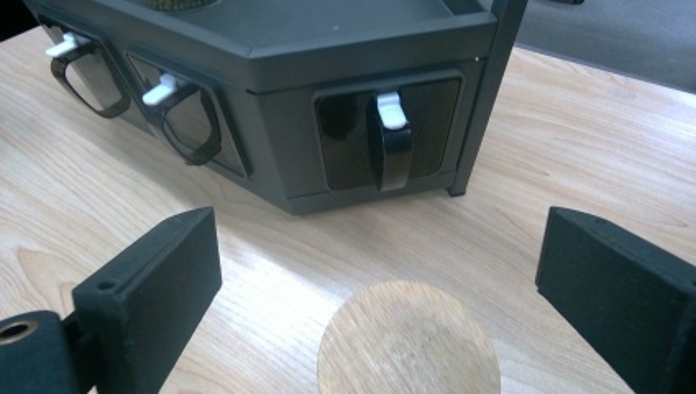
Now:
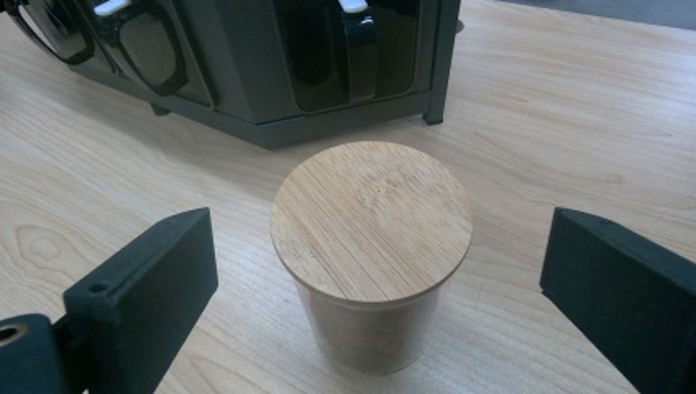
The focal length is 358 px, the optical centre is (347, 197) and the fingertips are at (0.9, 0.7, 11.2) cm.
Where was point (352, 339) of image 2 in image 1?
out of view
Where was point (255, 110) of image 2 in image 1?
[287, 189]
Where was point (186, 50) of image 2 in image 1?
[222, 125]
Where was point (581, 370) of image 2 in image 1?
out of view
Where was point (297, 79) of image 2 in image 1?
[330, 166]
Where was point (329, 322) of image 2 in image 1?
out of view
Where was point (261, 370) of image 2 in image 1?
out of view
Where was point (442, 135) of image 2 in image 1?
[463, 209]
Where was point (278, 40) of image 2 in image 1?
[315, 136]
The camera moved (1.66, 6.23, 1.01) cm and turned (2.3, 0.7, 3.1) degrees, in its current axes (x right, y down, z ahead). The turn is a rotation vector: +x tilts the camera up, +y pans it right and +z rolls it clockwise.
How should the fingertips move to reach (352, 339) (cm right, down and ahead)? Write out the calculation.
Match in image 1: out of view, so can't triangulate
Depth by eye ≈ 13.2 cm
Right of the camera = (x − centre x) × depth ÷ focal length = (352 − 347) × 13.2 ÷ 358 = 0.2 cm
Down from the camera = (y − centre y) × depth ÷ focal length = (339 − 197) × 13.2 ÷ 358 = 5.2 cm
Offset = (right, down, depth) − fingertips = (0.2, 5.2, 13.2) − (0.9, 0.7, 11.2) = (-0.7, 4.5, 2.0) cm
Between the fingers? no
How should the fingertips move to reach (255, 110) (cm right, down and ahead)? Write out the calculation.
Match in image 1: (287, 189)
Lens distortion: small
Without the rotation = (287, 189) rotated by (-2.3, -0.7, -3.1) degrees = (283, 207)
Shift in y = 207 − 110 = 97 px
Pixels from centre = 207 − 197 = 10 px
Depth = (focal length × move down − pixels from centre × move ahead) ÷ shift = (358 × 6.23 − 10 × 1.01) ÷ 97 = (2230.34 − 10.1) ÷ 97 = 2220.24 ÷ 97 = 22.9 cm
Right of the camera = (x − centre x) × depth ÷ focal length = (255 − 347) × 22.9 ÷ 358 = -5.9 cm
Down from the camera = (y − centre y) × depth ÷ focal length = (110 − 197) × 22.9 ÷ 358 = -5.6 cm
Offset = (right, down, depth) − fingertips = (-5.9, -5.6, 22.9) − (0.9, 0.7, 11.2) = (-6.8, -6.3, 11.7) cm
Between the fingers? no
